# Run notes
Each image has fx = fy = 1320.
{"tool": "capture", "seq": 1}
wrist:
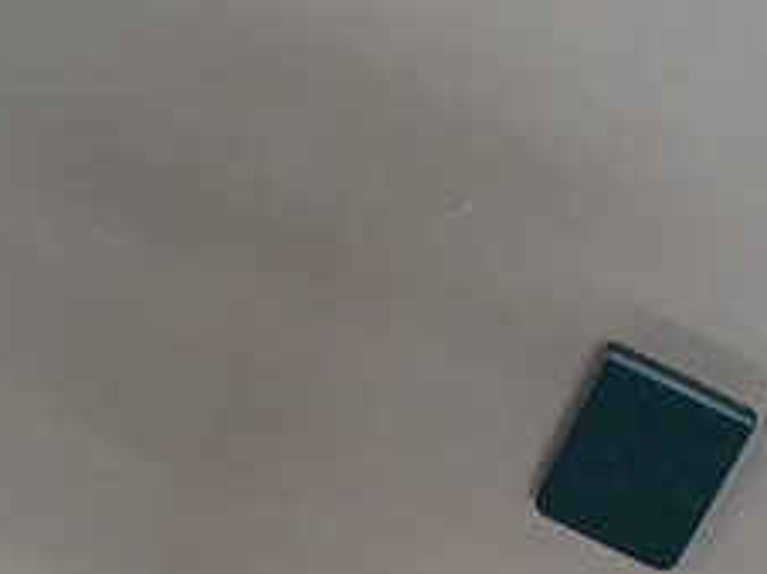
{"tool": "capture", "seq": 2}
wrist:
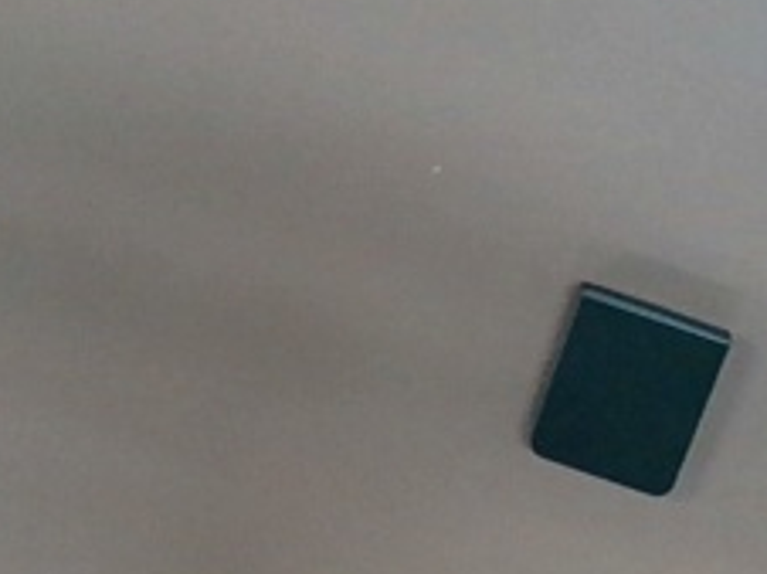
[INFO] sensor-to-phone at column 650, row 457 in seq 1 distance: 0.580 meters
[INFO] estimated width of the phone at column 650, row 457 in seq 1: 0.072 meters
